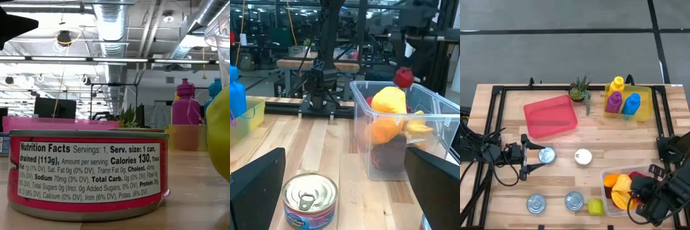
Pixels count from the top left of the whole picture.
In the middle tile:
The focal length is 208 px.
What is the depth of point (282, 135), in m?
0.58
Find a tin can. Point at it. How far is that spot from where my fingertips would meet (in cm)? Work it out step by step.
Where the fingertips would meet: pixel (349, 153), depth ≈ 11.0 cm
Tin can: pixel (309, 199), depth ≈ 30.9 cm
Ahead = object depth - fingertip depth = 30.9 - 11.0 = 19.9 cm
Right of the fingertips ≈ -4.0 cm
Down from the fingertips ≈ 10.5 cm
Distance = √(ahead² + right² + down²) = √(19.9² + (-4.0)² + 10.5²) = 22.9 cm
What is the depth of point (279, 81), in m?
2.66
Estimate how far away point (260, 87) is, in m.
3.96
